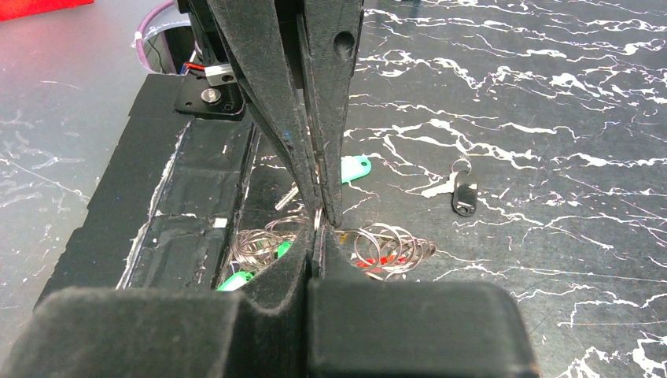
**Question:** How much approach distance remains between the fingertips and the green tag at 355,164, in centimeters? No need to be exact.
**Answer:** 15 cm.

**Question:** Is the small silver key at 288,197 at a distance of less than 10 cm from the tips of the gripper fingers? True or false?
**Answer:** False.

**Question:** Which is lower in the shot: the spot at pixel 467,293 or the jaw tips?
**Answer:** The spot at pixel 467,293.

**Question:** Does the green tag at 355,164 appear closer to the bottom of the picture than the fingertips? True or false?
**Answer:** False.

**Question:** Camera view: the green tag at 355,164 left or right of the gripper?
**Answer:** Right.

